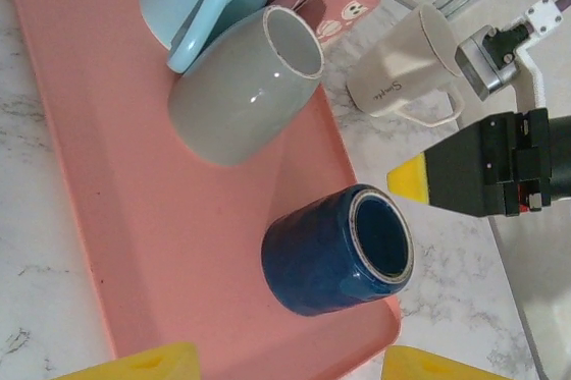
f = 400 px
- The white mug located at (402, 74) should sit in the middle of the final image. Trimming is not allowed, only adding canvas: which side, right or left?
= right
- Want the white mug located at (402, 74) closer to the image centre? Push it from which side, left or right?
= right
